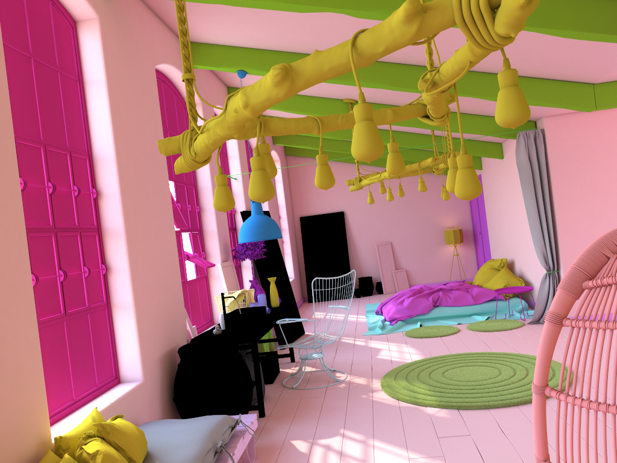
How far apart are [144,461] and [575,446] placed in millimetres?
2884

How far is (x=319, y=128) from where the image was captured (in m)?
2.64

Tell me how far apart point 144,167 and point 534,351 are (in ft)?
15.9

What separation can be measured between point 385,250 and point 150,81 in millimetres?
9330

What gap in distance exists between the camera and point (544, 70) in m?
5.57

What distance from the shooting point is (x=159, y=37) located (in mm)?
5520

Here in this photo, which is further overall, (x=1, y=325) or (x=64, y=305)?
(x=64, y=305)

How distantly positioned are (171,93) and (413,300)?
525 centimetres

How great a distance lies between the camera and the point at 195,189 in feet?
22.1

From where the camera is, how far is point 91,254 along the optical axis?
4062 mm

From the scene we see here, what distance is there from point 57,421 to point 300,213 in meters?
10.8

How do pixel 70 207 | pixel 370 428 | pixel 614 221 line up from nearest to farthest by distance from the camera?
pixel 70 207 < pixel 370 428 < pixel 614 221

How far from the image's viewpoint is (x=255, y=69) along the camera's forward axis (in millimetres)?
6171

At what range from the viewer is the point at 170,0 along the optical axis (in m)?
5.04

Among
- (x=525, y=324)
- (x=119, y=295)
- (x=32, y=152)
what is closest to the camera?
(x=32, y=152)

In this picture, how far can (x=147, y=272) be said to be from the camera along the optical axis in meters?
4.51

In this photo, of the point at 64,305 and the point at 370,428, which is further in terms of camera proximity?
the point at 370,428

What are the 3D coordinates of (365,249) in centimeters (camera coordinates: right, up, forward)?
(146, -31, 1374)

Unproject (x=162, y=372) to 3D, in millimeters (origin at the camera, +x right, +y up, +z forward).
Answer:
(-1247, -1158, 4581)

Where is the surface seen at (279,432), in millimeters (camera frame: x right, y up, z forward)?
(-251, -1709, 4688)

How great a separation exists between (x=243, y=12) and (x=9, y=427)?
4025 millimetres

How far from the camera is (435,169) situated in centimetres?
738
